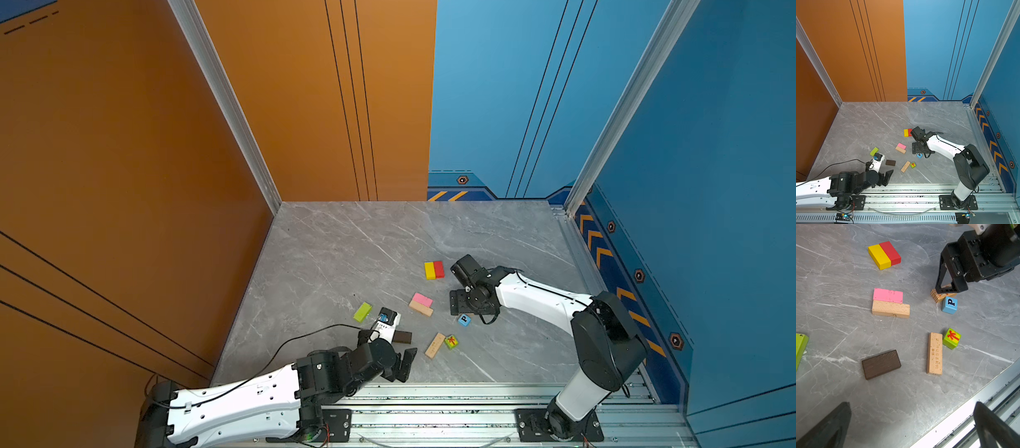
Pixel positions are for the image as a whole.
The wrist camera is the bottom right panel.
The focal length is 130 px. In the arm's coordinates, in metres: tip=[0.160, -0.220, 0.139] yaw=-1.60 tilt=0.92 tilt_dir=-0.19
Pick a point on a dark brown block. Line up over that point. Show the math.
Dark brown block: pixel (881, 364)
Going straight down, the gripper lands at: (894, 404)
Error right in the picture ≈ -0.028 m
Error up in the picture ≈ 0.057 m
Picture right, in the arm's axes = (cos(yaw), sin(yaw)) = (cos(-1.60), sin(-1.60)) = (-0.029, -1.000)
Picture up, in the arm's axes = (-sin(yaw), cos(yaw)) = (1.000, -0.029)
Move = error right · picture right + error up · picture up = -0.028 · (-0.029, -1.000) + 0.057 · (1.000, -0.029) = (0.058, 0.026) m
Goal = tip + move = (0.160, -0.220) + (0.058, 0.026) = (0.218, -0.194) m
Length of the move = √(0.058² + 0.026²) = 0.064 m
Lined up before moving (within 0.02 m)? 0.064 ≥ 0.02, so no
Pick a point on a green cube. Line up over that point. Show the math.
Green cube: pixel (951, 338)
Going straight down, the gripper lands at: (894, 404)
Error right in the picture ≈ 0.104 m
Error up in the picture ≈ 0.108 m
Picture right, in the arm's axes = (cos(yaw), sin(yaw)) = (cos(-1.60), sin(-1.60)) = (-0.029, -1.000)
Picture up, in the arm's axes = (-sin(yaw), cos(yaw)) = (1.000, -0.029)
Move = error right · picture right + error up · picture up = 0.104 · (-0.029, -1.000) + 0.108 · (1.000, -0.029) = (0.105, -0.107) m
Goal = tip + move = (0.160, -0.220) + (0.105, -0.107) = (0.265, -0.327) m
Length of the move = √(0.105² + (-0.107)²) = 0.150 m
Lined up before moving (within 0.02 m)? 0.150 ≥ 0.02, so no
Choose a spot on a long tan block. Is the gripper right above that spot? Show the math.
Long tan block: pixel (935, 353)
Going straight down, the gripper lands at: (894, 404)
Error right in the picture ≈ 0.069 m
Error up in the picture ≈ 0.079 m
Picture right, in the arm's axes = (cos(yaw), sin(yaw)) = (cos(-1.60), sin(-1.60)) = (-0.029, -1.000)
Picture up, in the arm's axes = (-sin(yaw), cos(yaw)) = (1.000, -0.029)
Move = error right · picture right + error up · picture up = 0.069 · (-0.029, -1.000) + 0.079 · (1.000, -0.029) = (0.077, -0.071) m
Goal = tip + move = (0.160, -0.220) + (0.077, -0.071) = (0.237, -0.291) m
Length of the move = √(0.077² + (-0.071)²) = 0.105 m
Lined up (within 0.02 m)? 0.105 ≥ 0.02, so no
